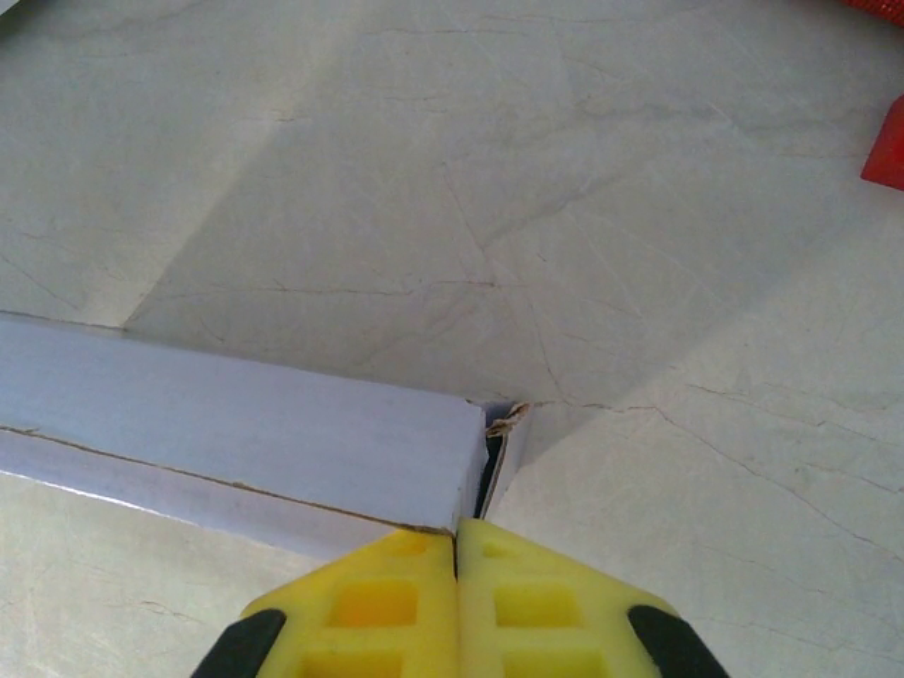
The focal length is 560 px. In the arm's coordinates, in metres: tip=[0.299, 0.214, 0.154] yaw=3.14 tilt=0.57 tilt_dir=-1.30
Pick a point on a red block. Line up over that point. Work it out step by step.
Red block: at (883, 175)
Where the gripper would land: (510, 457)
Error right in the picture ≈ 0.142 m
Error up in the picture ≈ 0.104 m
Picture right, in the arm's axes = (cos(yaw), sin(yaw)) = (cos(3.14), sin(3.14)) = (-1.000, 0.002)
Picture up, in the arm's axes = (-sin(yaw), cos(yaw)) = (-0.002, -1.000)
Move = error right × picture right + error up × picture up = 0.142 × (-1.000, 0.002) + 0.104 × (-0.002, -1.000) = (-0.142, -0.104) m
Target = tip + move = (0.299, 0.214) + (-0.142, -0.104) = (0.157, 0.110) m
Length of the move = √((-0.142)² + (-0.104)²) = 0.176 m
Lined up to begin with (within 0.02 m)? 0.176 ≥ 0.02, so no
